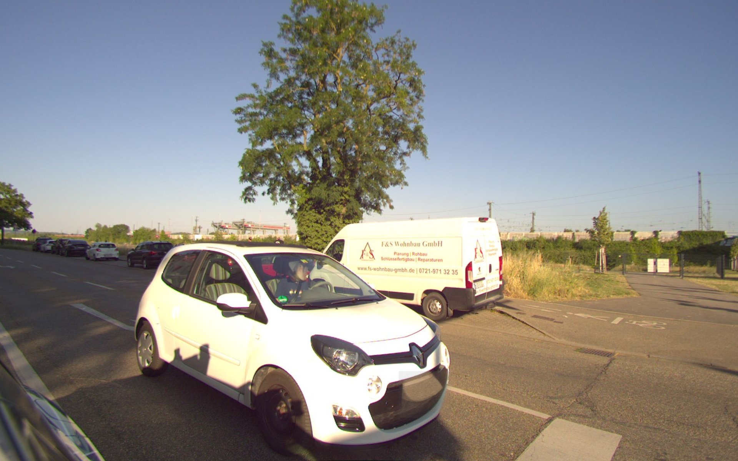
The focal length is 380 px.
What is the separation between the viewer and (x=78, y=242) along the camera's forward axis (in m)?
36.2

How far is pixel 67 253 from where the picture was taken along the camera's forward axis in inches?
1399

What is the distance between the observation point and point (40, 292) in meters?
10.7

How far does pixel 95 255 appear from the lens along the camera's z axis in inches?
1171

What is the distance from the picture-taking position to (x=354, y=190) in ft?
71.1

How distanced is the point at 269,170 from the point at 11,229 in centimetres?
6052

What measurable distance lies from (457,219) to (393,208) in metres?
13.3

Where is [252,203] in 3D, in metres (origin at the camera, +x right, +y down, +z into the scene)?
(-6.50, -1.48, 22.52)

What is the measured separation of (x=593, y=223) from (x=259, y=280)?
3558 centimetres

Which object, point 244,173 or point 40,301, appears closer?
point 40,301

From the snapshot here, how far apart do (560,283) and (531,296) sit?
83.2 inches

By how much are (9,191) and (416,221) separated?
283ft

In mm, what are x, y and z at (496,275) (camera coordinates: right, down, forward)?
(3403, 1140, 9788)

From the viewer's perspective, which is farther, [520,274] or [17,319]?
[520,274]

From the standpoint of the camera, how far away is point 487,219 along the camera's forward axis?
9.43 m

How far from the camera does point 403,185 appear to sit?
22157mm

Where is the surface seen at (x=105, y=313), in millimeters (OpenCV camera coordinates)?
(-5271, 1674, 7841)

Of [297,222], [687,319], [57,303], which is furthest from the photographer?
[297,222]

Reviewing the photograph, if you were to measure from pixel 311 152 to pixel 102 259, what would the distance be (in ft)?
70.5

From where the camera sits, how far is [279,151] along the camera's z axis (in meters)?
23.0

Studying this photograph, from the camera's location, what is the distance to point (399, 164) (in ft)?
82.8

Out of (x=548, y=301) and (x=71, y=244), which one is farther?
(x=71, y=244)

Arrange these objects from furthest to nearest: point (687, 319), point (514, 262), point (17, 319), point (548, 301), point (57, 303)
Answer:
point (514, 262) → point (548, 301) → point (687, 319) → point (57, 303) → point (17, 319)
